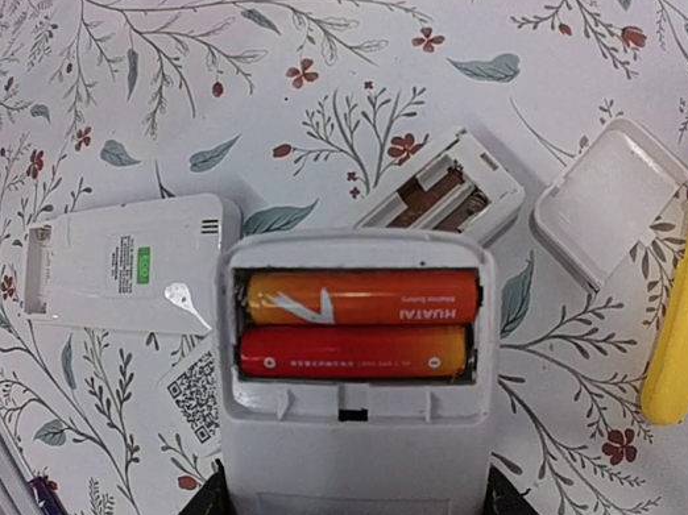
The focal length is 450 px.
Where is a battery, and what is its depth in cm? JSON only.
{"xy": [285, 298], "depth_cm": 8.2}
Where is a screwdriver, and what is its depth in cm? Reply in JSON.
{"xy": [683, 345], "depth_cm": 11.6}
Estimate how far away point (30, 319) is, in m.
0.210
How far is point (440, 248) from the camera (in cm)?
7.9
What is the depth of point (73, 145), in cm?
21.5
